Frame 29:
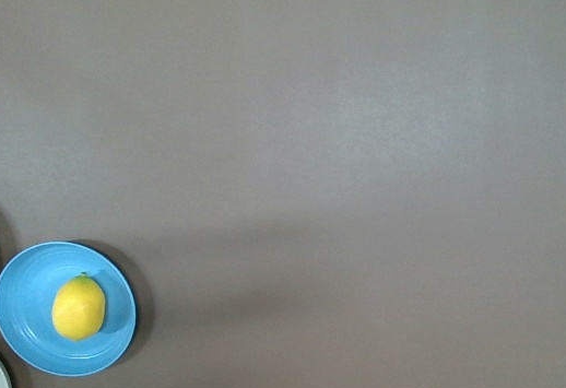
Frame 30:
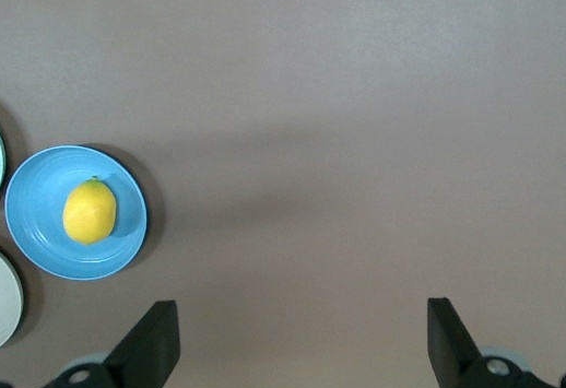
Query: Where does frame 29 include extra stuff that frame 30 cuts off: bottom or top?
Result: top
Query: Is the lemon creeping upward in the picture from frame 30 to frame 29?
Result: no
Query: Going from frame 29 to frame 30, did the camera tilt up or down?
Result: down
